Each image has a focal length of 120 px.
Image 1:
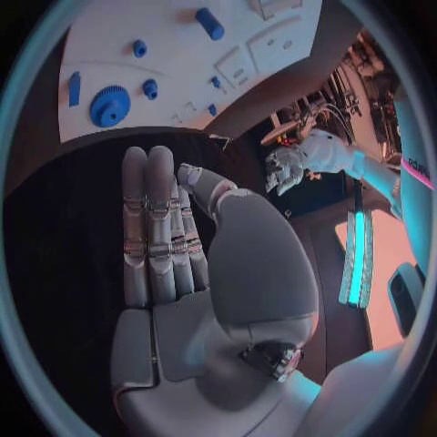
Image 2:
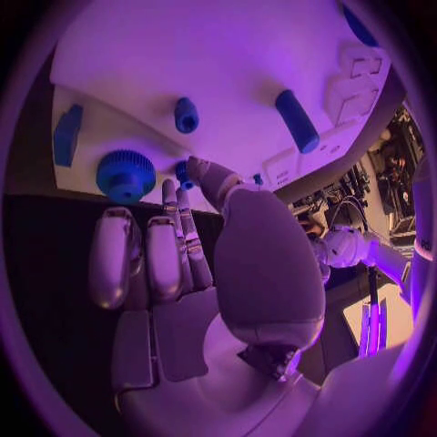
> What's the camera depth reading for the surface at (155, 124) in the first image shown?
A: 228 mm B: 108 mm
A
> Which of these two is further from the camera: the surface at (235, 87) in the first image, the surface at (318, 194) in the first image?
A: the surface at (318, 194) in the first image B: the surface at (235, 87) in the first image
A
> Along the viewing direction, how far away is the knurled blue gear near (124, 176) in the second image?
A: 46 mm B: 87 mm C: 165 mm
B
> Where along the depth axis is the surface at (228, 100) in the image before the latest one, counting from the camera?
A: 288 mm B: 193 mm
A
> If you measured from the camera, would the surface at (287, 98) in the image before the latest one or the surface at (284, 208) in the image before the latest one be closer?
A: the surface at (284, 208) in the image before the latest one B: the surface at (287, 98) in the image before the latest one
B
